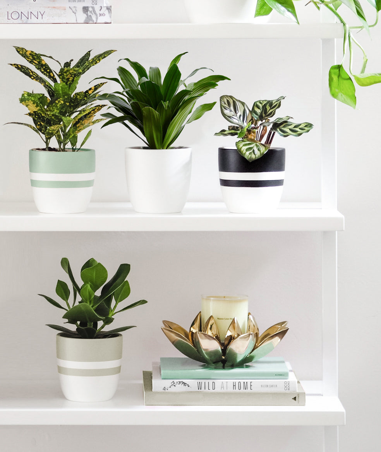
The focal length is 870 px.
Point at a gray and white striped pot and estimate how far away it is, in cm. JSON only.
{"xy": [89, 367], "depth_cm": 147.9}
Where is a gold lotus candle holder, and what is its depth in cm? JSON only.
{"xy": [226, 348], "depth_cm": 150.4}
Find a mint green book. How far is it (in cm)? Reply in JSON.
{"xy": [220, 373], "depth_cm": 148.9}
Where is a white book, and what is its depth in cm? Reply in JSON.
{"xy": [223, 384], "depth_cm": 148.1}
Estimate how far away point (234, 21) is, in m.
1.419
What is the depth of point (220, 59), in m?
1.648
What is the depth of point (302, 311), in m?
1.683
